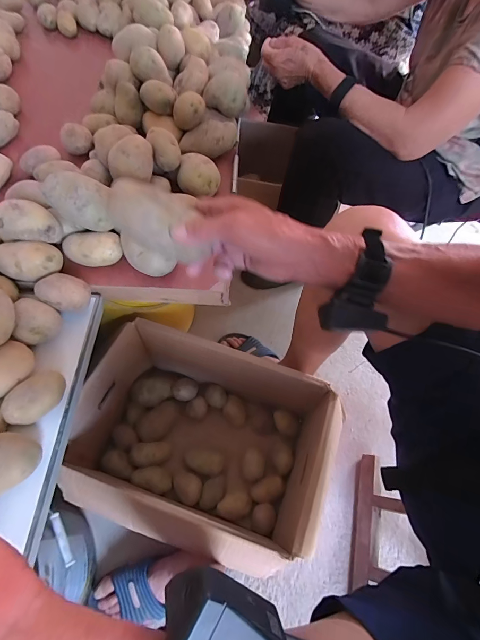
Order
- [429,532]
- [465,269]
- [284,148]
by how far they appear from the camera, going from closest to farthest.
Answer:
[465,269] → [429,532] → [284,148]

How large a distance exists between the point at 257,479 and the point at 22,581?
601mm

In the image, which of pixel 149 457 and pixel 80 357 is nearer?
pixel 80 357

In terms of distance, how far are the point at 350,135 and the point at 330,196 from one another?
0.417ft

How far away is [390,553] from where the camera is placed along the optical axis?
679 mm

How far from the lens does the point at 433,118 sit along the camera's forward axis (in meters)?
0.556

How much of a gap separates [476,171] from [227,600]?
0.819 metres

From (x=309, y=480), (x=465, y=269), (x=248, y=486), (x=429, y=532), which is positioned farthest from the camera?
(x=248, y=486)

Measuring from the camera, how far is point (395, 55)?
1046 millimetres

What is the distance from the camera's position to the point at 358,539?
26.87 inches

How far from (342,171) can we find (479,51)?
252 mm

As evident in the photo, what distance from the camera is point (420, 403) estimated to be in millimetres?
427

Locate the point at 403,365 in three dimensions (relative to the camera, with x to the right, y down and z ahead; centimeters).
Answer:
(22.3, 6.3, 45.2)

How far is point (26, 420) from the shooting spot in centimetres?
36.9

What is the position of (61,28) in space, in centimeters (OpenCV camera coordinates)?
(-44.4, -72.6, 82.7)

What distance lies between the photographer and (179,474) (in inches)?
27.56

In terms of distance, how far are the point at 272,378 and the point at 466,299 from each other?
35.3 centimetres

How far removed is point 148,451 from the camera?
701mm

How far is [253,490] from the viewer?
687 mm

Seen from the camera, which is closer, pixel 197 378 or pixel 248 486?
pixel 248 486

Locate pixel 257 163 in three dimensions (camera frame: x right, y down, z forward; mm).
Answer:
(54, -494, 1045)

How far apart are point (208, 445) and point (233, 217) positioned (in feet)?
1.821

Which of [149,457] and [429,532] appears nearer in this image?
[429,532]
